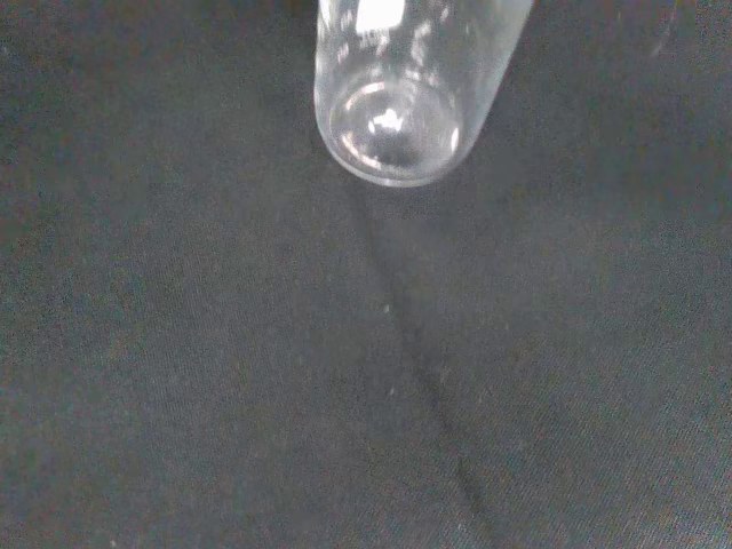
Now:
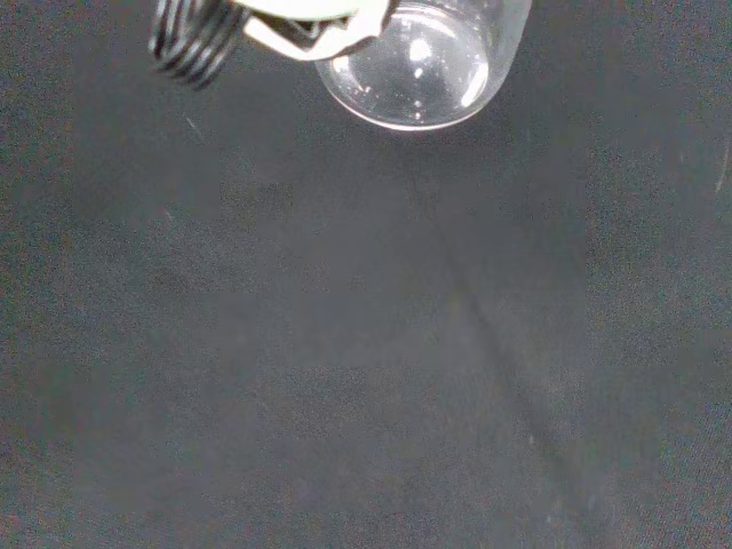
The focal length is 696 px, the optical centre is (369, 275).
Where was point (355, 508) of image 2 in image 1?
[177, 376]
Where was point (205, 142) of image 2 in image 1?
out of view
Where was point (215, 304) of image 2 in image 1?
[45, 150]
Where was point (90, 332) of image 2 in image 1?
out of view
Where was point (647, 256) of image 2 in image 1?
[559, 120]
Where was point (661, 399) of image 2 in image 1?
[546, 275]
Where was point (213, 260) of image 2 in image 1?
[49, 100]
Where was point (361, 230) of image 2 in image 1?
[230, 76]
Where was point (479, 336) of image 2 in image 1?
[349, 200]
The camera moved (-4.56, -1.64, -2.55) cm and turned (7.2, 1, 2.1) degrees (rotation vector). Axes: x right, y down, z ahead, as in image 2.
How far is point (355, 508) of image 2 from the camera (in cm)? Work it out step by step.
Match in image 1: (177, 376)
Lens distortion: small
Without the rotation = (177, 376) rotated by (-7.2, -1, -2.1) degrees = (164, 476)
Disparity in x = 164 - 355 = -191 px
Pixels from centre = 164 - 369 = -205 px
Depth = (focal length × move right - pixels from centre × move ahead) / disparity = (696 × (-4.56) - (-205) × (-2.55)) / (-191) = (-3173.76 - 522.75) / (-191) = -3696.51 / (-191) = 19.4 cm
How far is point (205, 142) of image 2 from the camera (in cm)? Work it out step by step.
Match in image 1: out of view, so can't triangulate
Depth ≈ 26.0 cm
